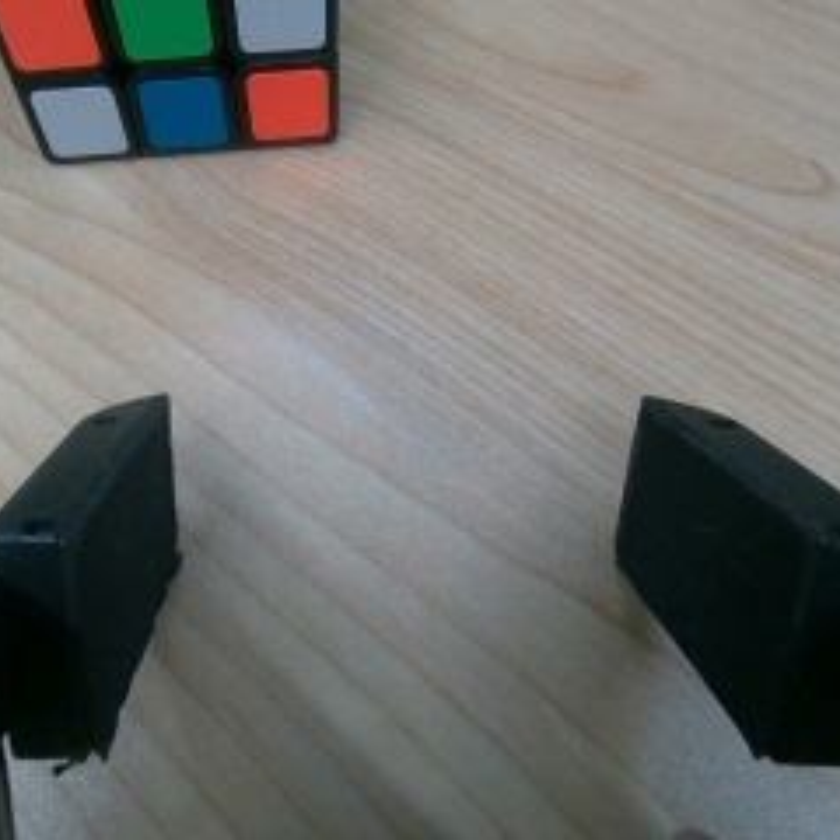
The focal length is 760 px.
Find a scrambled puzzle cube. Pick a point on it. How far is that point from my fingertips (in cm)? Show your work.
Where the fingertips would meet: pixel (384, 463), depth ≈ 11.2 cm
Scrambled puzzle cube: pixel (148, 78), depth ≈ 12.8 cm
Forward = object depth − fingertip depth = 12.8 − 11.2 = 1.6 cm
Right of the fingertips ≈ -3.9 cm
Down from the fingertips ≈ -6.4 cm
Distance = √(forward² + right² + down²) = √(1.6² + (-3.9)² + (-6.4)²) = 7.7 cm
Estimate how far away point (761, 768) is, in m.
0.09
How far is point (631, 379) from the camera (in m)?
0.12
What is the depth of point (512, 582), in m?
0.10
